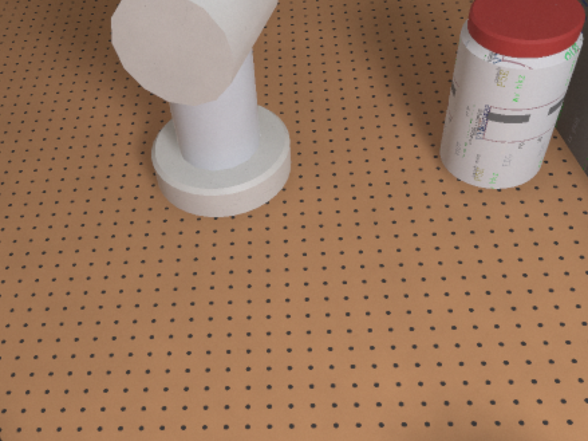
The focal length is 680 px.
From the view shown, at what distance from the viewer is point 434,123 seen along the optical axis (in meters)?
0.668

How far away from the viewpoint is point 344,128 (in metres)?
0.670

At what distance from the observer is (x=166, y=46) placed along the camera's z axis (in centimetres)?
48.1

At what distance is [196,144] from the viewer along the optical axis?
570 mm

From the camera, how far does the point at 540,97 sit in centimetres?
53.2

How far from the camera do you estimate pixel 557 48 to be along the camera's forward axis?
1.666 ft

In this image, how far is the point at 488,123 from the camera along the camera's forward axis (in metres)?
0.555
